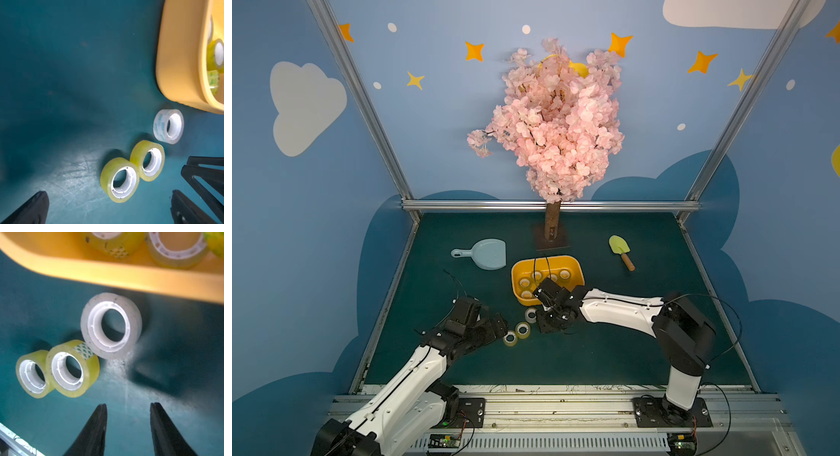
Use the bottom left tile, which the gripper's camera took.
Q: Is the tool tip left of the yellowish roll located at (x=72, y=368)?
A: no
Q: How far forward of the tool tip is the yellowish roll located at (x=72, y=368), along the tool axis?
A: 4.8 centimeters
